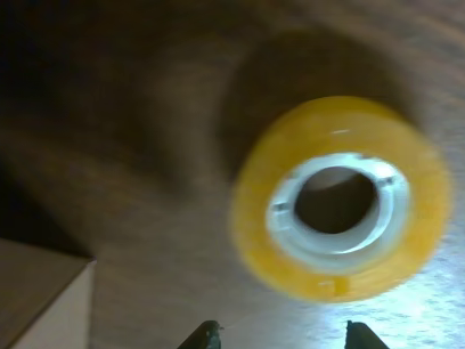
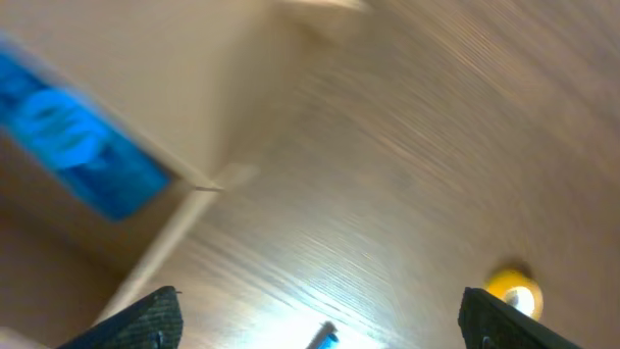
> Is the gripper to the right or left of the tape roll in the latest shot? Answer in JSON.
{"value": "left"}
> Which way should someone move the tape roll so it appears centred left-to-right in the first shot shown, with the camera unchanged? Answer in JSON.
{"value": "left"}
